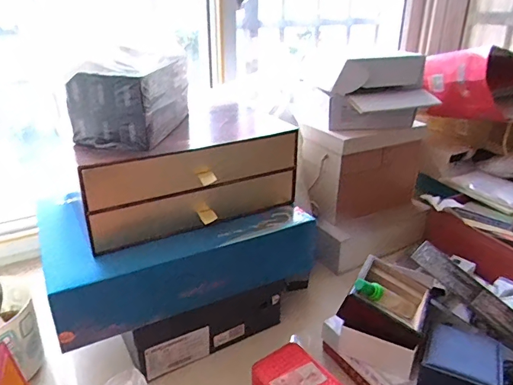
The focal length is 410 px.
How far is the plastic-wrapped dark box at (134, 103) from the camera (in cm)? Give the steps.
Edges: (66, 103), (188, 103)
True size ~ 17.3 cm
Apparent size = 188 - 66 = 122 px
Depth = focal length * true size / apparent size = 410 * 17.3 / 122 = 58.1 cm
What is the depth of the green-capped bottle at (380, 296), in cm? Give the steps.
Edges: (355, 282), (414, 314)
True size ~ 9.3 cm
Apparent size = sqrt((414 - 355)**2 + (314 - 282)**2) = 67 px
Depth = focal length * true size / apparent size = 410 * 9.3 / 67 = 56.9 cm
